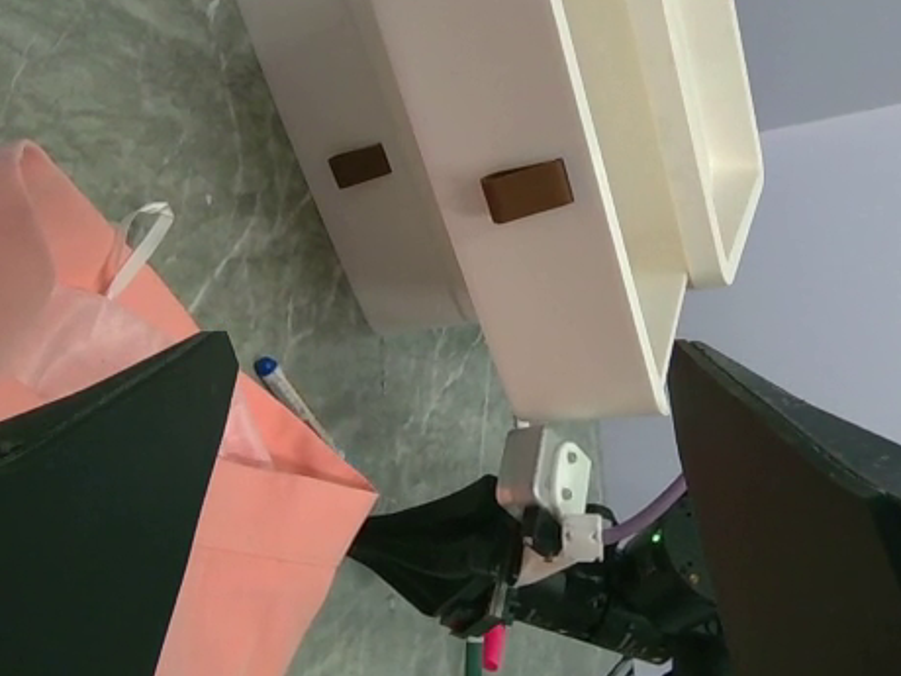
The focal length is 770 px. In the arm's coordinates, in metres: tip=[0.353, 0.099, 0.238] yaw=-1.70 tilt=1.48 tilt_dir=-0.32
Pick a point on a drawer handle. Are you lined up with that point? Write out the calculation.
Drawer handle: at (531, 189)
Spot straight below the gripper: left of the picture
Gap right in the picture ≈ 0.132 m
Gap up in the picture ≈ 0.125 m
Picture right, in the arm's axes = (cos(yaw), sin(yaw)) = (cos(-1.70), sin(-1.70)) = (-0.129, -0.992)
Picture up, in the arm's axes = (-sin(yaw), cos(yaw)) = (0.992, -0.129)
Move = gap right × picture right + gap up × picture up = 0.132 × (-0.129, -0.992) + 0.125 × (0.992, -0.129) = (0.107, -0.147) m
New position = tip + move = (0.353, 0.099) + (0.107, -0.147) = (0.460, -0.048) m
Length of the move = √(0.107² + (-0.147)²) = 0.182 m
Lined up (within 0.02 m)? 0.182 ≥ 0.02, so no
